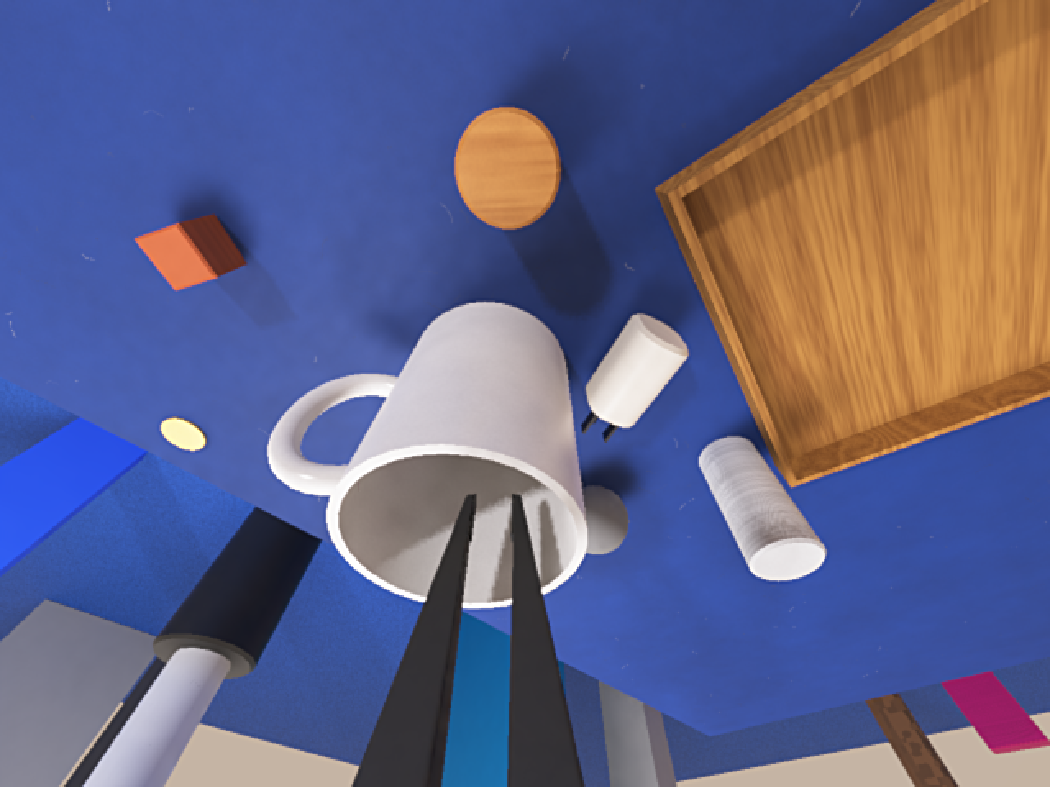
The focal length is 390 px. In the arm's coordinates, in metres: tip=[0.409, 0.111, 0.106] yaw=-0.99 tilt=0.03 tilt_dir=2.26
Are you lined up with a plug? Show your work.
Plug: pixel (634, 373)
Going straight down, the gripper lands at: (506, 389)
Offset right in the image ≈ 0.058 m
Offset up in the image ≈ 0.026 m
Image right, in the arm's axes = (cos(yaw), sin(yaw)) = (cos(-0.99), sin(-0.99)) = (0.549, -0.836)
Image up, in the arm's axes = (-sin(yaw), cos(yaw)) = (0.836, 0.549)
Move = offset right * image right + offset up * image up = 0.058 * (0.549, -0.836) + 0.026 * (0.836, 0.549) = (0.054, -0.034) m
Goal = tip + move = (0.409, 0.111) + (0.054, -0.034) = (0.463, 0.077) m
Length of the move = sqrt(0.054^2 + (-0.034)^2) = 0.064 m
Lined up (within 0.02 m)? 0.064 >= 0.02, so no
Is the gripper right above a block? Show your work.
Block: pixel (192, 251)
Going straight down, the gripper lands at: (506, 389)
Offset right in the image ≈ -0.120 m
Offset up in the image ≈ 0.074 m
Image right, in the arm's axes = (cos(yaw), sin(yaw)) = (cos(-0.99), sin(-0.99)) = (0.549, -0.836)
Image up, in the arm's axes = (-sin(yaw), cos(yaw)) = (0.836, 0.549)
Move = offset right * image right + offset up * image up = -0.120 * (0.549, -0.836) + 0.074 * (0.836, 0.549) = (-0.004, 0.141) m
Goal = tip + move = (0.409, 0.111) + (-0.004, 0.141) = (0.405, 0.252) m
Length of the move = sqrt((-0.004)^2 + 0.141^2) = 0.141 m
Lined up (within 0.02 m)? 0.141 >= 0.02, so no
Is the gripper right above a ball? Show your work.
Ball: pixel (604, 520)
Going straight down, the gripper lands at: (506, 389)
Offset right in the image ≈ 0.055 m
Offset up in the image ≈ -0.069 m
Image right, in the arm's axes = (cos(yaw), sin(yaw)) = (cos(-0.99), sin(-0.99)) = (0.549, -0.836)
Image up, in the arm's axes = (-sin(yaw), cos(yaw)) = (0.836, 0.549)
Move = offset right * image right + offset up * image up = 0.055 * (0.549, -0.836) + (-0.069) * (0.836, 0.549) = (-0.027, -0.084) m
Goal = tip + move = (0.409, 0.111) + (-0.027, -0.084) = (0.382, 0.027) m
Length of the move = sqrt((-0.027)^2 + (-0.084)^2) = 0.088 m
Lined up (within 0.02 m)? 0.088 >= 0.02, so no
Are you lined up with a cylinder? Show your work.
Cylinder: pixel (507, 168)
Going straight down, the gripper lands at: (506, 389)
Offset right in the image ≈ 0.005 m
Offset up in the image ≈ 0.103 m
Image right, in the arm's axes = (cos(yaw), sin(yaw)) = (cos(-0.99), sin(-0.99)) = (0.549, -0.836)
Image up, in the arm's axes = (-sin(yaw), cos(yaw)) = (0.836, 0.549)
Move = offset right * image right + offset up * image up = 0.005 * (0.549, -0.836) + 0.103 * (0.836, 0.549) = (0.089, 0.052) m
Goal = tip + move = (0.409, 0.111) + (0.089, 0.052) = (0.498, 0.163) m
Length of the move = sqrt(0.089^2 + 0.052^2) = 0.103 m
Lined up (within 0.02 m)? 0.103 >= 0.02, so no
